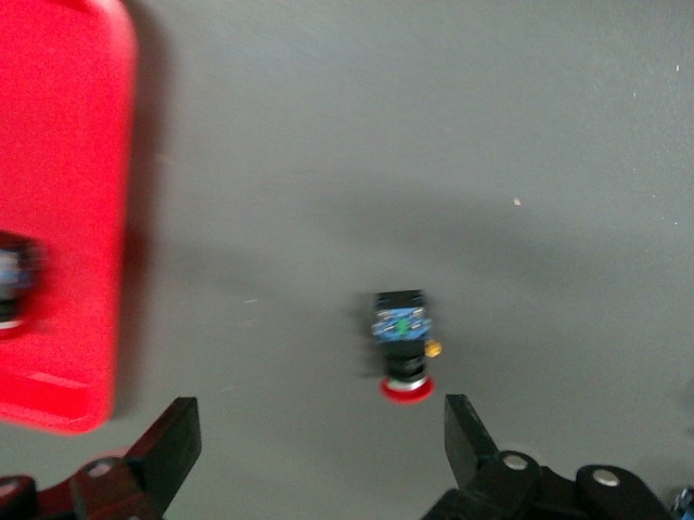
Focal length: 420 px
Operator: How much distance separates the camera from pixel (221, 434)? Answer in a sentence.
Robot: Pixel (221, 434) sits 36.5 cm from the camera.
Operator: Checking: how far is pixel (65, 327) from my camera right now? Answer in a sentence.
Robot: Pixel (65, 327) is at a depth of 33.1 cm.
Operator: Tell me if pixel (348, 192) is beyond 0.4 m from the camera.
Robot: no
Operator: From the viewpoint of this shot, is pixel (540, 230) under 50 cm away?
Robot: yes
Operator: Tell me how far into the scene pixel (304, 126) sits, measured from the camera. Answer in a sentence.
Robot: From the viewpoint of this photo, pixel (304, 126) is 26.9 cm away.
